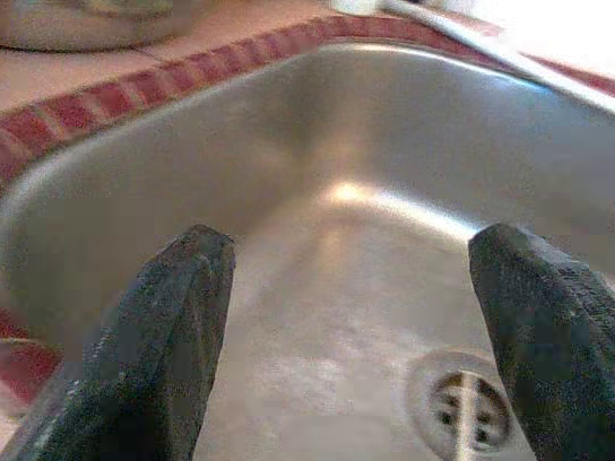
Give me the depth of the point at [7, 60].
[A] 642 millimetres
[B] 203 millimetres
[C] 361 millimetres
B
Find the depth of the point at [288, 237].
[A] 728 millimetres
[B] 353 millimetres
B
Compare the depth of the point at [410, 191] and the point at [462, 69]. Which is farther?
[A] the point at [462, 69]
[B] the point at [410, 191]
B
